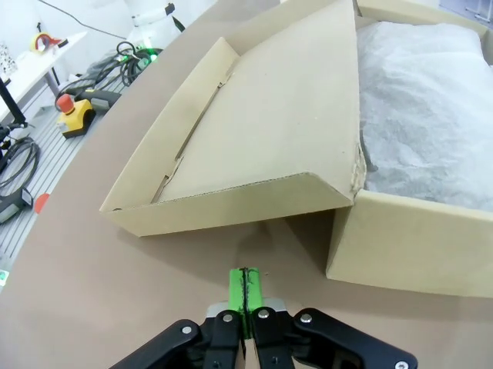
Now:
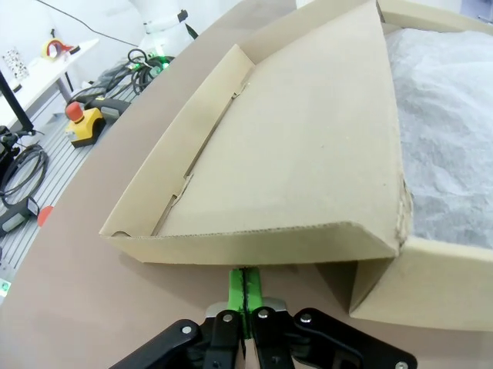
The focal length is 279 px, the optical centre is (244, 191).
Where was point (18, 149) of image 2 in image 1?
[8, 142]
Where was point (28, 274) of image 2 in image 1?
[28, 256]
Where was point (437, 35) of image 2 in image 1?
[411, 28]
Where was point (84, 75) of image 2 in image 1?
[71, 68]
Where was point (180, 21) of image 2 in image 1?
[167, 14]
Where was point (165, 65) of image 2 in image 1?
[153, 57]
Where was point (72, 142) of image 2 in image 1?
[64, 133]
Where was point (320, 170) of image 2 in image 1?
[293, 143]
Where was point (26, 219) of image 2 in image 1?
[20, 209]
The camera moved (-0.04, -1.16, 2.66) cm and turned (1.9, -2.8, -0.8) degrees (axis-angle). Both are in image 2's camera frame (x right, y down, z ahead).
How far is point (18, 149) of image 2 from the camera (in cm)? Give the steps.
Same point in image 1: (8, 142)
Lens distortion: too large to triangulate
Depth by eye ~ 69.6 cm
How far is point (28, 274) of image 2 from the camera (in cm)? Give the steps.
Same point in image 1: (28, 256)
Lens distortion: too large to triangulate
Depth by eye ~ 24.8 cm
